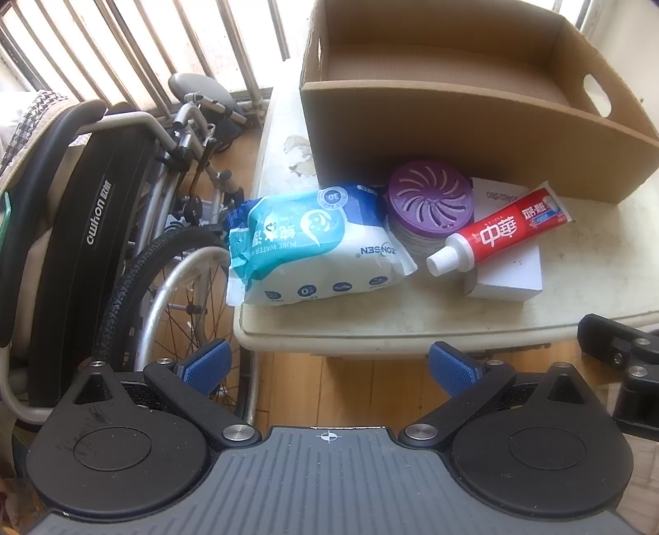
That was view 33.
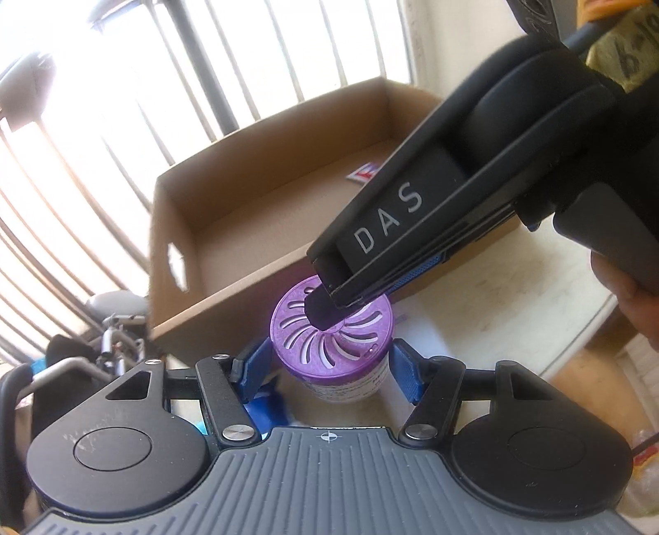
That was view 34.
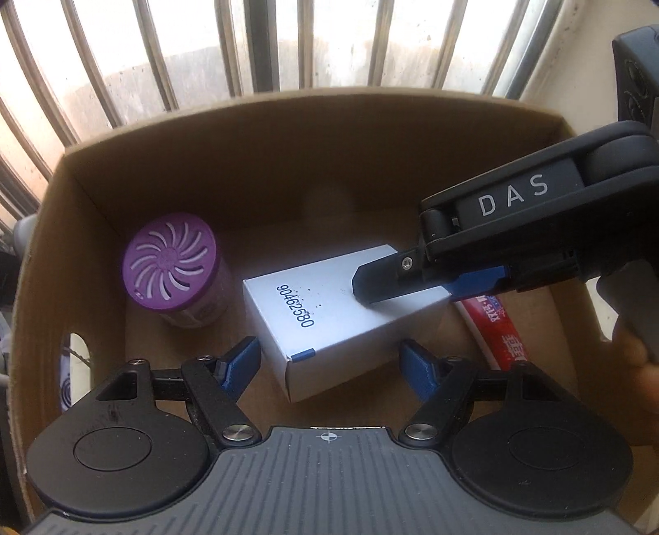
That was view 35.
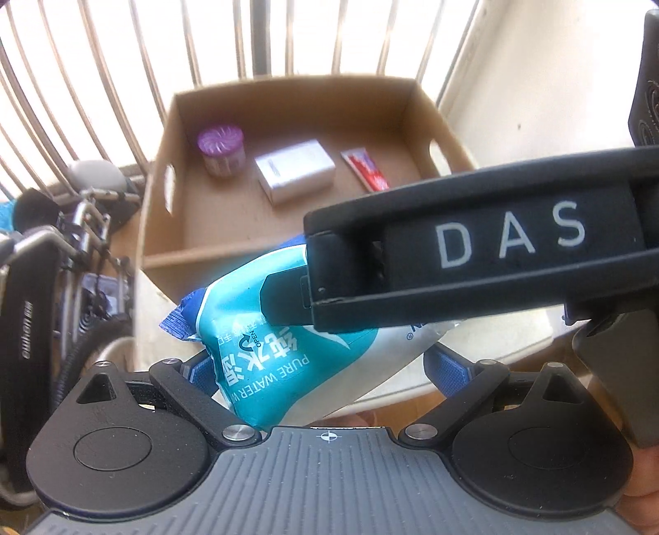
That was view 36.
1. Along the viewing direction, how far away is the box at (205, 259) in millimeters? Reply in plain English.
Along the camera's viewing axis, the box at (205, 259) is 245 mm out.
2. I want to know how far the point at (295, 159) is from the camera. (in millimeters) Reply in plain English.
The range from the camera to the point at (295, 159) is 392 mm.
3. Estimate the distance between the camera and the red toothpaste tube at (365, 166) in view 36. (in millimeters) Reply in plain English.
The depth at the red toothpaste tube at (365, 166) in view 36 is 425 mm.
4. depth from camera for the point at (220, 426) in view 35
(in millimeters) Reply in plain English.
By my estimate, the point at (220, 426) in view 35 is 62 mm from the camera.
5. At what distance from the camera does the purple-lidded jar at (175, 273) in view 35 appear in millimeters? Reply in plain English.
The range from the camera to the purple-lidded jar at (175, 273) in view 35 is 157 mm.
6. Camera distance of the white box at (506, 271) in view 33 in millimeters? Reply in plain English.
From where the picture was taken, the white box at (506, 271) in view 33 is about 191 mm away.
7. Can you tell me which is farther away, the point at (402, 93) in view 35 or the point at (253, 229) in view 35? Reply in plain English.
Looking at the point at (402, 93) in view 35 and the point at (253, 229) in view 35, the one further back is the point at (253, 229) in view 35.
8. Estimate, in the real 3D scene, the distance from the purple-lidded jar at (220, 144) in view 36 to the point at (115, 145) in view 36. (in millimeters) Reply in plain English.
The 3D distance between the purple-lidded jar at (220, 144) in view 36 and the point at (115, 145) in view 36 comes to 647 mm.
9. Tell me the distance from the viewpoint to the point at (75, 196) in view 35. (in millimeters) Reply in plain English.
The camera is separated from the point at (75, 196) in view 35 by 137 mm.
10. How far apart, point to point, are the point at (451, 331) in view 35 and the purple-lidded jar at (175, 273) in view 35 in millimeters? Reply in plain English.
The distance separating the point at (451, 331) in view 35 and the purple-lidded jar at (175, 273) in view 35 is roughly 178 mm.
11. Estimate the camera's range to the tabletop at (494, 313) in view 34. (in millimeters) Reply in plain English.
Seen from the camera, the tabletop at (494, 313) in view 34 lies at a depth of 252 mm.
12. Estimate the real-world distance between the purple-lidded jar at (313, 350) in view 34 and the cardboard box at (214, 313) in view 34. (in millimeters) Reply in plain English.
Measured in 3D, the distance from the purple-lidded jar at (313, 350) in view 34 to the cardboard box at (214, 313) in view 34 is 87 mm.
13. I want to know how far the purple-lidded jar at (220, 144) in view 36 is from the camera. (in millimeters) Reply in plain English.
The purple-lidded jar at (220, 144) in view 36 has a depth from the camera of 379 mm.
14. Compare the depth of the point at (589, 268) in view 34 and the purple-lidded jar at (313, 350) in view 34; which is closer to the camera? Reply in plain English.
From the camera's viewpoint, the closer of the point at (589, 268) in view 34 and the purple-lidded jar at (313, 350) in view 34 is the purple-lidded jar at (313, 350) in view 34.
